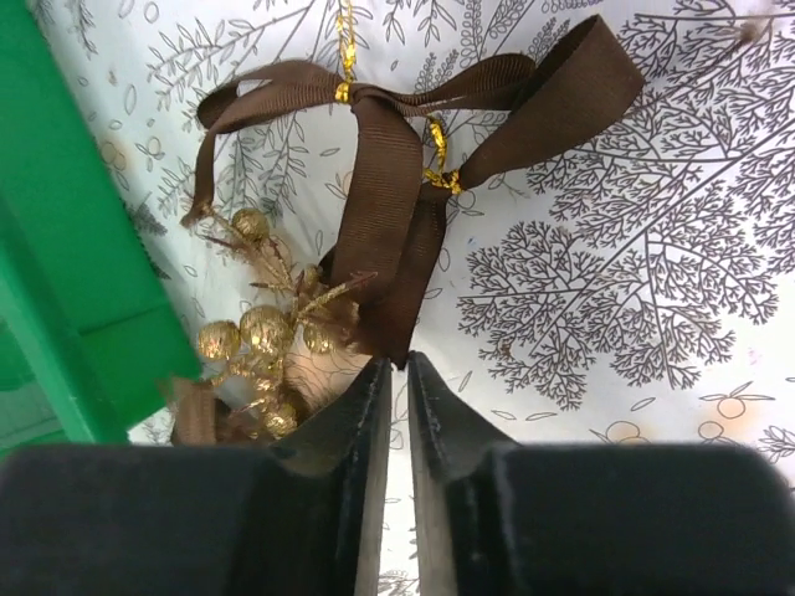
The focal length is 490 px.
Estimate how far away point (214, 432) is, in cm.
17.4
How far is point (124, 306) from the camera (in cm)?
17.5
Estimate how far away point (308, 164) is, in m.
0.16
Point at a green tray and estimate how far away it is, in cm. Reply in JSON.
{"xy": [92, 335], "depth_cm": 15.8}
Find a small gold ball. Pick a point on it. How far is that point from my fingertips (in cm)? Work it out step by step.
Where the fingertips would meet: pixel (396, 366), depth: about 14.9 cm
Small gold ball: pixel (219, 338), depth: about 15.9 cm
Ahead = object depth - fingertip depth = 15.9 - 14.9 = 1.0 cm
Right of the fingertips: about -5.8 cm
Down from the fingertips: about -0.8 cm
Total distance = sqrt(ahead^2 + right^2 + down^2) = sqrt(1.0^2 + (-5.8)^2 + (-0.8)^2) = 5.9 cm
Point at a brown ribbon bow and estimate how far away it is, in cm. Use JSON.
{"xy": [562, 102], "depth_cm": 11.6}
